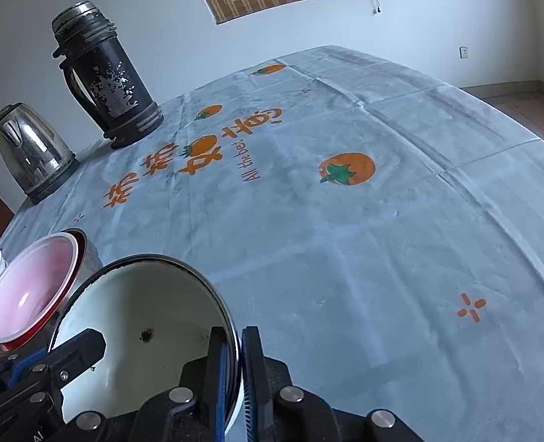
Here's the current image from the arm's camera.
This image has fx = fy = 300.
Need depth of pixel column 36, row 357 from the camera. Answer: 102 mm
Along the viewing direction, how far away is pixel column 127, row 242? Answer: 283 mm
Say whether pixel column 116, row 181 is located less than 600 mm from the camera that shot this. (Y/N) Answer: Y
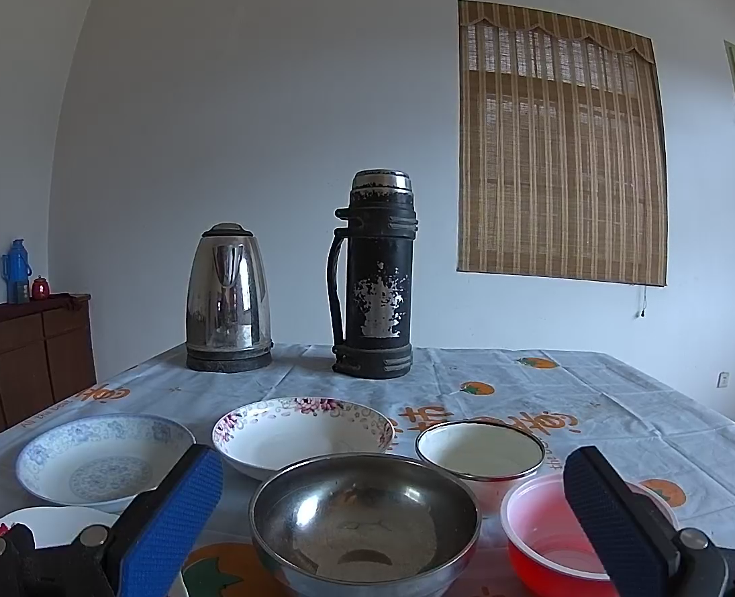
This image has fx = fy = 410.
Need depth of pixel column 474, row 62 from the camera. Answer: 1823 mm
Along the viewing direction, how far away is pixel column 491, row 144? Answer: 1865 mm
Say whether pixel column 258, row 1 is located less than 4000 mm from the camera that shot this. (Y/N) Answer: Y
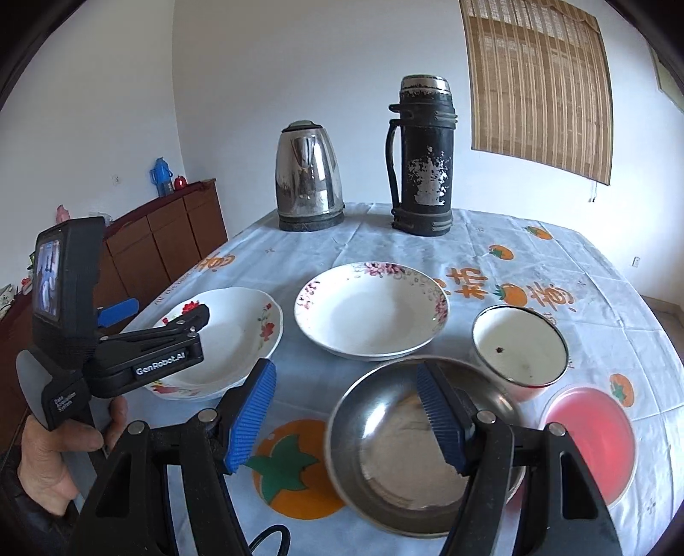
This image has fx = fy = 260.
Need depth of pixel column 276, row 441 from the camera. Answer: 189 mm
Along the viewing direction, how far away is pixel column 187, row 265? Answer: 1960 mm
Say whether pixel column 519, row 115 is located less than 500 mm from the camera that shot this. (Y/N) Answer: N
